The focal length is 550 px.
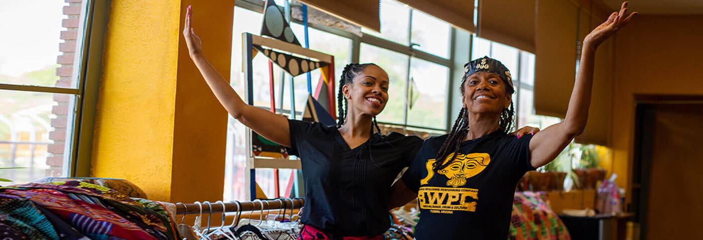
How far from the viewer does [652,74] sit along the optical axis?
6836 millimetres

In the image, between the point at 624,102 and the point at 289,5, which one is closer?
the point at 289,5

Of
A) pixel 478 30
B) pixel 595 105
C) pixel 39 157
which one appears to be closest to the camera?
pixel 39 157

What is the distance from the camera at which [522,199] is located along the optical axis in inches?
157

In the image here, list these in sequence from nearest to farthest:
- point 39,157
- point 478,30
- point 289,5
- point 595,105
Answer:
1. point 39,157
2. point 289,5
3. point 478,30
4. point 595,105

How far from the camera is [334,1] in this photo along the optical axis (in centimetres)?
291

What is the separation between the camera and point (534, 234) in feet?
12.4

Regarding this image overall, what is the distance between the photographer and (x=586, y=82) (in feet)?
4.47

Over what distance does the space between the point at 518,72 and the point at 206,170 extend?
4287 millimetres

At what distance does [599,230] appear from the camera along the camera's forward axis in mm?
4957

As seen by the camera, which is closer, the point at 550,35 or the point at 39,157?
the point at 39,157

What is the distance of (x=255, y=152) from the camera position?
2555 millimetres

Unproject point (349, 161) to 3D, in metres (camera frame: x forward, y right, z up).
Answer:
(1.79, -0.01, -0.14)

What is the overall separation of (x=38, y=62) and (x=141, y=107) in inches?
17.9

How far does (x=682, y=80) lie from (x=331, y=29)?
5.15 metres

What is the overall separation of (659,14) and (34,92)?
22.9ft

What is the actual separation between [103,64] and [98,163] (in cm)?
44

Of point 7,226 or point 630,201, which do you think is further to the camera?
point 630,201

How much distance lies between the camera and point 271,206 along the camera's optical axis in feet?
7.04

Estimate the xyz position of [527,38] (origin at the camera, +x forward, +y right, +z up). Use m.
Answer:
(4.93, 1.59, 0.74)

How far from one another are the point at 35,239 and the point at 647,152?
25.6 ft

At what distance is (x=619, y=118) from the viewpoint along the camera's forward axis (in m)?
6.99

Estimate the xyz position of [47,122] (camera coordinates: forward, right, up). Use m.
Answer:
(2.34, -1.30, -0.01)
